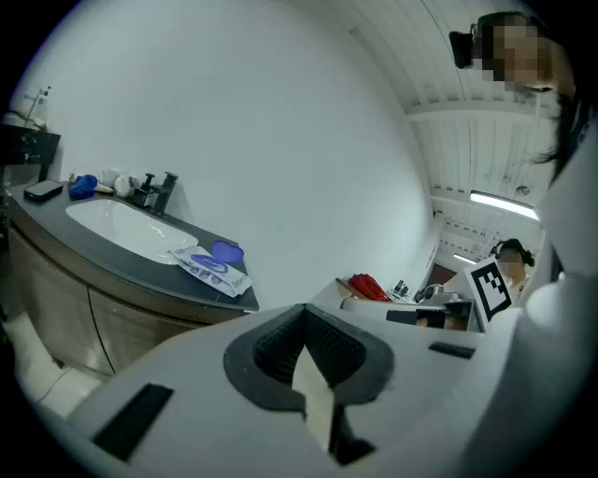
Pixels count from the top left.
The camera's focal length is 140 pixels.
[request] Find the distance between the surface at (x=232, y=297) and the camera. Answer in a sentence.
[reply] The surface at (x=232, y=297) lies at roughly 11.8 in from the camera.
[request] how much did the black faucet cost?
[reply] The photo doesn't show what the faucet cost, so I can't tell.
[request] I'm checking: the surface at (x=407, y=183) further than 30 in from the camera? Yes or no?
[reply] Yes.
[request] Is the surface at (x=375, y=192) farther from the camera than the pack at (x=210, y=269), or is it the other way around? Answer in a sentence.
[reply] Between the surface at (x=375, y=192) and the pack at (x=210, y=269), the greater distance from the camera belongs to the surface at (x=375, y=192).
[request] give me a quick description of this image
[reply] A wide-angle gripper view of a white-walled room, with a dark counter and sink on the left, a black-and-white square marker and people with blurred faces on the right, and the gripper itself in the foreground.
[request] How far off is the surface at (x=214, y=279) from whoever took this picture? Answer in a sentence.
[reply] The surface at (x=214, y=279) has a depth from the camera of 11.6 in.
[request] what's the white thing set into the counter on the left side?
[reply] It's a sink basin.
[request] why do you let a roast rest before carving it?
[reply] Resting lets the juices settle back into the meat so less runs out when you cut it.
